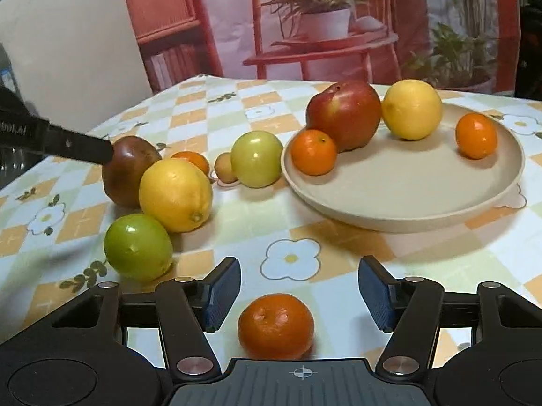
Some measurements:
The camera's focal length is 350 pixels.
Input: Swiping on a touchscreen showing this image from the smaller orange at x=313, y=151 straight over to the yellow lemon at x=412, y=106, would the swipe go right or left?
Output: right
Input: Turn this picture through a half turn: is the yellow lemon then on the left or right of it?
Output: left
